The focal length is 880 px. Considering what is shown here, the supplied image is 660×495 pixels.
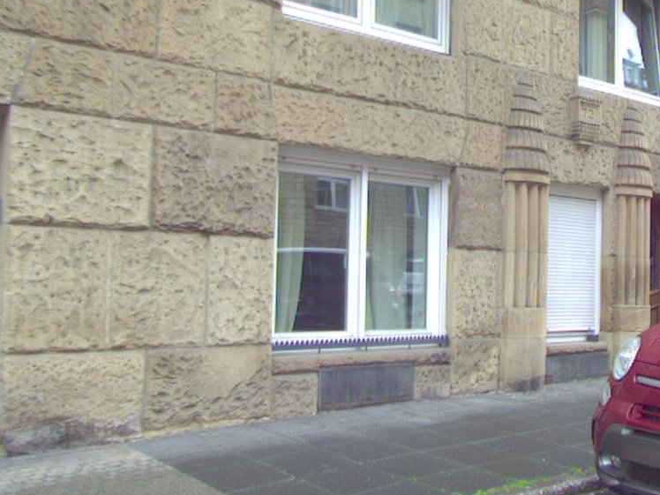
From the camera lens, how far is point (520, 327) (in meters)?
8.68

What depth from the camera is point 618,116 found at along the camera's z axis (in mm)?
9872

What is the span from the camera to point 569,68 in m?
9.38

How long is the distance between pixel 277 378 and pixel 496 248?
2.73 metres

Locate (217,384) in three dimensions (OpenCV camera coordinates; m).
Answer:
(-0.86, 1.02, 6.93)

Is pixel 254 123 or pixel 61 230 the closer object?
pixel 61 230

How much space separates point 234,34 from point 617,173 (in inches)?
196

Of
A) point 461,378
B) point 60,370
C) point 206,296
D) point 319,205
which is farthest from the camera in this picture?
point 319,205

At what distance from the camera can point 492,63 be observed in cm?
870

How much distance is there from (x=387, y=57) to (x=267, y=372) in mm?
2915

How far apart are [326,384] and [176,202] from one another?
6.86 ft

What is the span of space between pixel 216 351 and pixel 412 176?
2.62 m

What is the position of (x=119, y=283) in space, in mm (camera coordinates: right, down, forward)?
(-1491, 251, 6496)

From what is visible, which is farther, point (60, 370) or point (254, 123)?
point (254, 123)

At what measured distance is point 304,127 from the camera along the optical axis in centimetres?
742

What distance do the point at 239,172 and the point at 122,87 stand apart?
1.09 meters

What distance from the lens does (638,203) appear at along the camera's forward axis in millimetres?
9839

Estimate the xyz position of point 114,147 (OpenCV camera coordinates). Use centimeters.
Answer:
(-154, -69, 651)

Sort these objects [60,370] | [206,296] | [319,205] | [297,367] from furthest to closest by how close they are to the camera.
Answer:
[319,205], [297,367], [206,296], [60,370]

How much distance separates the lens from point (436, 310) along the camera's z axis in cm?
849

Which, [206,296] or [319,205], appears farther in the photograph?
[319,205]

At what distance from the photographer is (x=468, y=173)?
847cm

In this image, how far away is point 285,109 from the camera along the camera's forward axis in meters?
7.31
